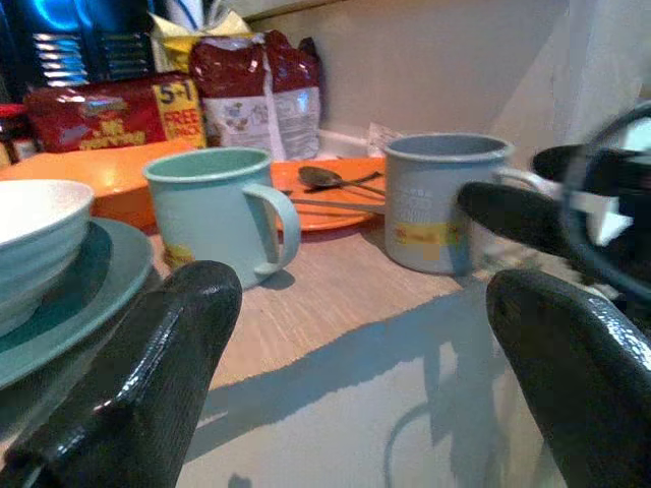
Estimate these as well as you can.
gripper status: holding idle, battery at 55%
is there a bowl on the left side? yes, there is
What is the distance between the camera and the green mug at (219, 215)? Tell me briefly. The green mug at (219, 215) is at a depth of 239mm.
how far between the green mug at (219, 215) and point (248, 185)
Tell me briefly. Point (248, 185) lies at a distance from the green mug at (219, 215) of about 24mm.
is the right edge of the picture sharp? No, the dark object and the loop at the right edge look blurry.
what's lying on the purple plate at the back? a spoon, but the plate is orange
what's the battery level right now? 55%
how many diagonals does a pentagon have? A pentagon has five diagonals.
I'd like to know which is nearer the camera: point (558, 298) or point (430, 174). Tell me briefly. The nearer to the camera, of point (558, 298) and point (430, 174), is point (558, 298).
